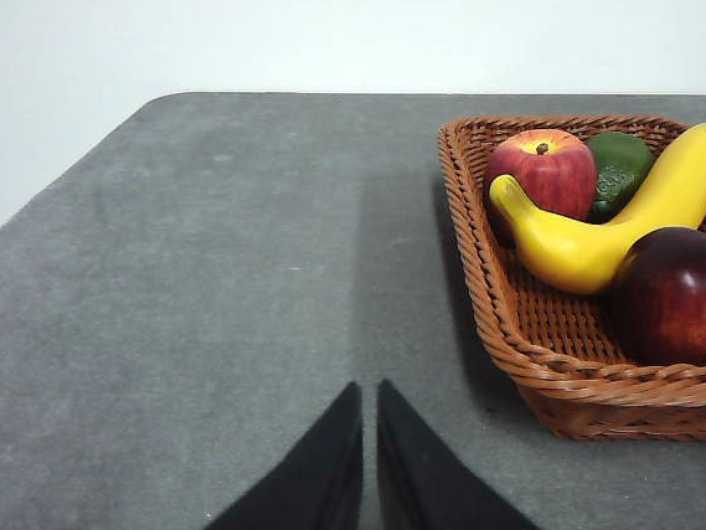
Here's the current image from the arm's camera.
### Work out how far the spot at column 624, row 273 is from the camera's viewpoint. Give it in centimeters. Roughly is fine.
I'd estimate 29 centimetres.

### What depth would a depth sensor at the camera report for the spot at column 370, row 124? Give it in centimeters. Roughly is fine.
Roughly 61 centimetres from the viewpoint.

### need distance the spot at column 47, row 350 to the spot at column 237, row 269
Give it in centimeters. Roughly is fine.
12 centimetres

### Can you tell how far the spot at column 396, row 5 is from the camera? Give it in centimeters. Roughly is fine.
Maybe 64 centimetres.

### The spot at column 323, row 76 and the spot at column 585, row 170: which is further from the camera?
The spot at column 323, row 76.

### The spot at column 585, row 170 and the spot at column 396, row 5: distance? Give it in centimeters. Roughly is fine.
roughly 39 centimetres

### Depth reading at the spot at column 237, row 269? Give it in centimeters. Roughly is fine.
37 centimetres from the camera.

### Less than 75 centimetres between the lens and the spot at column 47, row 350?
Yes.

